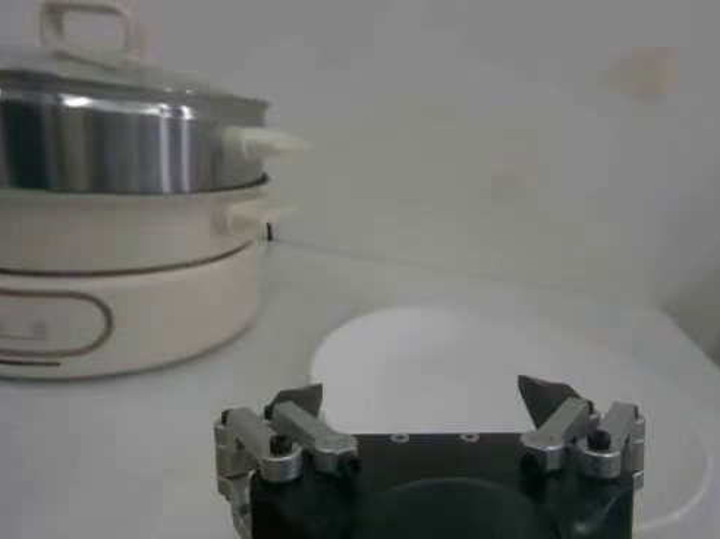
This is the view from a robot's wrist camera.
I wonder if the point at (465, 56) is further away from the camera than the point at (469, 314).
Yes.
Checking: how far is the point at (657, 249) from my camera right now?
Approximately 67.6 cm.
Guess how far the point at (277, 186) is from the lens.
Approximately 79.1 cm.
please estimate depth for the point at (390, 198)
Approximately 75.0 cm.
